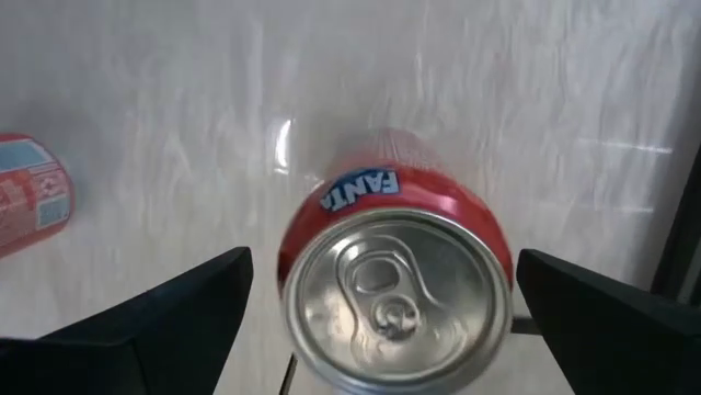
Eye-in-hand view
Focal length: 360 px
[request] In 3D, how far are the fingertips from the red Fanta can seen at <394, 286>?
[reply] 1.7 centimetres
